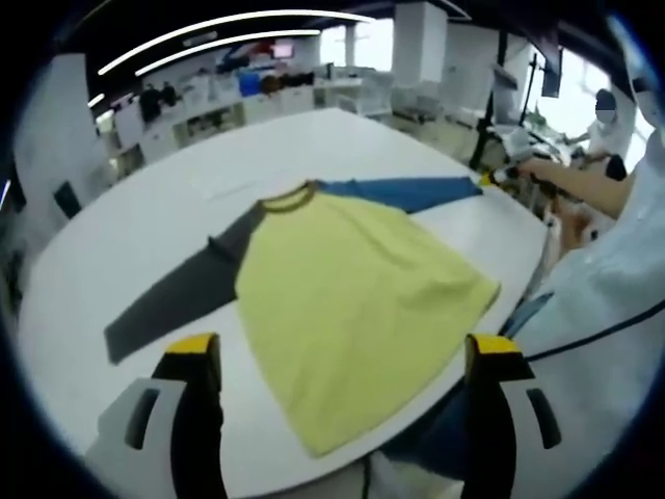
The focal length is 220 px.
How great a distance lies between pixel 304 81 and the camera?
202.7 centimetres

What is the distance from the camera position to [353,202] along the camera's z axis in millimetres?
443

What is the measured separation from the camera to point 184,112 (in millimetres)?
1596

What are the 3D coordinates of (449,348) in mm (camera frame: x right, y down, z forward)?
(142, 138, 241)

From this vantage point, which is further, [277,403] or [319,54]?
[319,54]

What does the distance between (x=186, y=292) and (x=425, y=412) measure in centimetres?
38.5

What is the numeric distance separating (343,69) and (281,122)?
3679 millimetres

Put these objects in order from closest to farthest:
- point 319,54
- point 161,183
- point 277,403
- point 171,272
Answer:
point 277,403 → point 171,272 → point 161,183 → point 319,54

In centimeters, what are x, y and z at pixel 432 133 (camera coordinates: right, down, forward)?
(148.9, -178.0, 304.3)

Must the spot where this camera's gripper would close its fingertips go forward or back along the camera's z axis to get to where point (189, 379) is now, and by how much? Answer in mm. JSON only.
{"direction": "back", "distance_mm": 66}

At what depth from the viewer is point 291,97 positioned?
1954mm

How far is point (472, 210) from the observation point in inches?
17.55

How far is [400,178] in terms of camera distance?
525mm

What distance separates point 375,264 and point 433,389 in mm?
203

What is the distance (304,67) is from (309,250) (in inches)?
219.97

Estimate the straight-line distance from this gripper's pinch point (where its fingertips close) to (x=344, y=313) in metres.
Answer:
0.163

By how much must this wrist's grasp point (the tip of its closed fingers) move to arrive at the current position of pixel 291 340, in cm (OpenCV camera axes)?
(-6.0, 7.2, 13.0)

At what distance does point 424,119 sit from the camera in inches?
112.58

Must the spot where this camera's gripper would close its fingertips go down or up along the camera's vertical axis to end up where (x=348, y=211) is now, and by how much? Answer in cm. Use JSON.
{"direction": "up", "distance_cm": 11.2}

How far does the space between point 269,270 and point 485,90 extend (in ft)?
15.411

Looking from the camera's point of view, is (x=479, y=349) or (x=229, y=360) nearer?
(x=479, y=349)

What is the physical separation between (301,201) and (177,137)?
221.6cm

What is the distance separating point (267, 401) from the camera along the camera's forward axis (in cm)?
19.7

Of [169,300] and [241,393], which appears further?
[169,300]

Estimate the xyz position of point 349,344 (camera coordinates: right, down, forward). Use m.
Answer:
(0.011, 0.124, 0.252)

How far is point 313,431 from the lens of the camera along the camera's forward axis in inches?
6.89

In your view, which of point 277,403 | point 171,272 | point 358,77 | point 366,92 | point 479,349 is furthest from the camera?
point 358,77
